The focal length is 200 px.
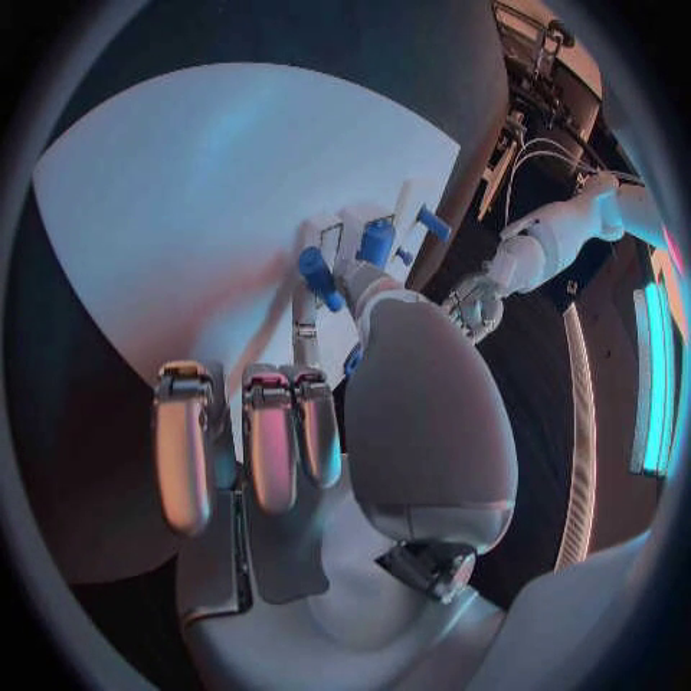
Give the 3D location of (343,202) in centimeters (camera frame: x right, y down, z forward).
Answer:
(0.2, -7.7, 11.9)

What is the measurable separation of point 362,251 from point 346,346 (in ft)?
0.587

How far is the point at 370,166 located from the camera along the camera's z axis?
0.377 ft

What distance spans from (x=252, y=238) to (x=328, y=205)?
0.171 feet

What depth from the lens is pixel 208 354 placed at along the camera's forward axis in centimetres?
10.3

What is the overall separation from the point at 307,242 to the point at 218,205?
0.191 feet

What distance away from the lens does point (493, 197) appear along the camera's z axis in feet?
3.672

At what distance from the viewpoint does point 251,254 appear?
0.092m

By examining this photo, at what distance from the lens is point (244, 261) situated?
9.1cm

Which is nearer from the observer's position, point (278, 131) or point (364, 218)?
point (278, 131)

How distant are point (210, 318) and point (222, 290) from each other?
15mm

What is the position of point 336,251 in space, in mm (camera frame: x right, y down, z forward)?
(-3, -50, 125)

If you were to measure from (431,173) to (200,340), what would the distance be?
0.260m

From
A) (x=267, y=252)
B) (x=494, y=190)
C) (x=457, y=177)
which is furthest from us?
(x=494, y=190)

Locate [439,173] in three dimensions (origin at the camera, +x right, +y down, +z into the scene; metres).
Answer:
(0.131, -0.180, 0.200)

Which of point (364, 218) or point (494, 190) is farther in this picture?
point (494, 190)

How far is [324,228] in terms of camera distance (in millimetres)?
105

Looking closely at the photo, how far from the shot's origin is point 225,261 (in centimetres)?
8.2

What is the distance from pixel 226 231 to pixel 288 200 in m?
0.035

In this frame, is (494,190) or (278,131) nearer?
(278,131)

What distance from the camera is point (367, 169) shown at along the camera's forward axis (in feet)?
0.376

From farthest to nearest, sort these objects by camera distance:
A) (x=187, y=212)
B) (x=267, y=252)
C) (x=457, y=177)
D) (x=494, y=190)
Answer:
(x=494, y=190)
(x=457, y=177)
(x=267, y=252)
(x=187, y=212)

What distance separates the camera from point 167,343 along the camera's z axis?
0.250ft
